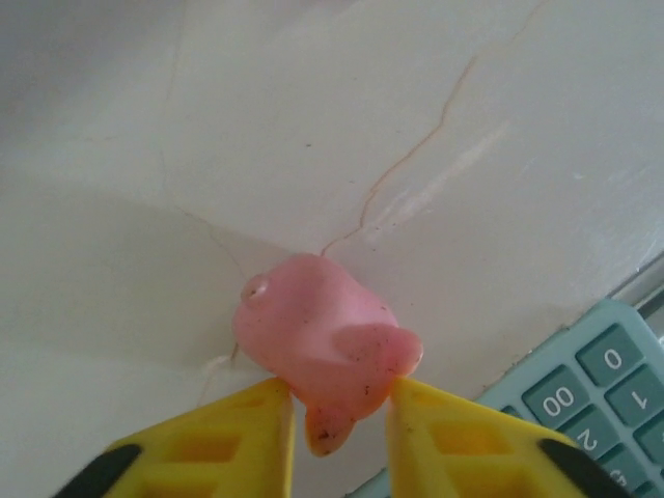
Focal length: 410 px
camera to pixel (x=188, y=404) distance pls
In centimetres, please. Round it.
11
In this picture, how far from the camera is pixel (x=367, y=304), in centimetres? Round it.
9
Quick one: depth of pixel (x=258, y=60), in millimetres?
87
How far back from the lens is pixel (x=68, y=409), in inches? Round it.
4
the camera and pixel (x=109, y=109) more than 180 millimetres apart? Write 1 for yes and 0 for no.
0
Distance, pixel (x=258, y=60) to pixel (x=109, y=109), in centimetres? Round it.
3
